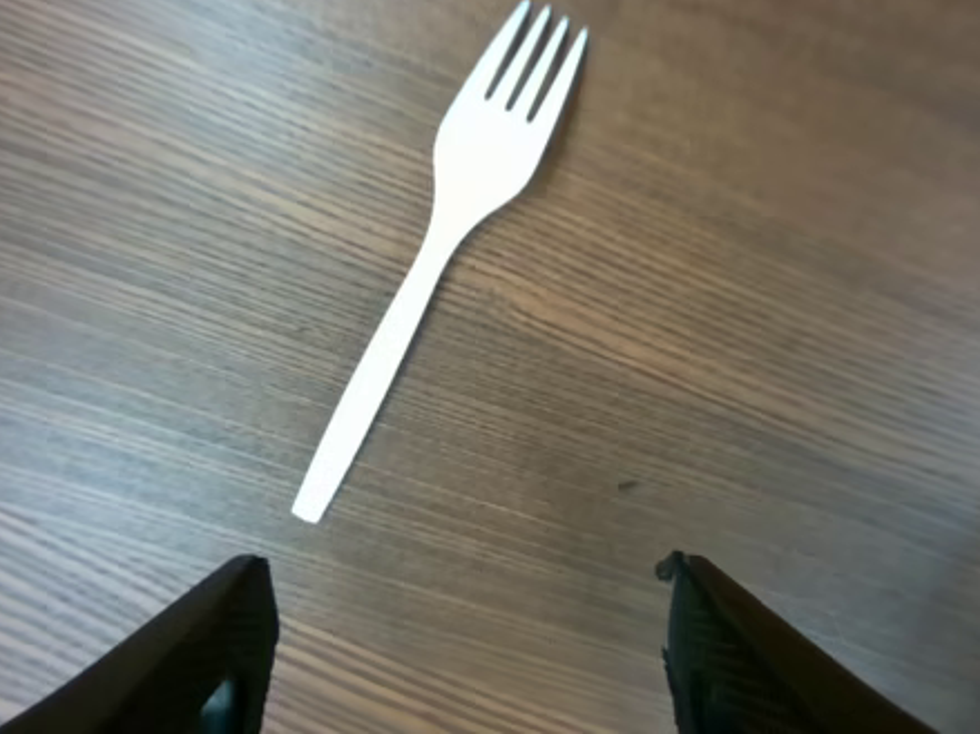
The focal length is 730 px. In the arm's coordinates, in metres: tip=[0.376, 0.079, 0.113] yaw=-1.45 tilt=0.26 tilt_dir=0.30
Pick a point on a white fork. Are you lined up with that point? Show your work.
White fork: at (492, 134)
Spot straight below the gripper: (495, 362)
Error right in the image ≈ -0.002 m
Error up in the image ≈ 0.066 m
Image right, in the arm's axes = (cos(yaw), sin(yaw)) = (cos(-1.45), sin(-1.45)) = (0.121, -0.993)
Image up, in the arm's axes = (-sin(yaw), cos(yaw)) = (0.993, 0.121)
Move = error right × image right + error up × image up = -0.002 × (0.121, -0.993) + 0.066 × (0.993, 0.121) = (0.065, 0.010) m
New position = tip + move = (0.376, 0.079) + (0.065, 0.010) = (0.441, 0.089) m
Distance to move = √(0.065² + 0.010²) = 0.066 m
Lined up (within 0.02 m)? 0.066 ≥ 0.02, so no
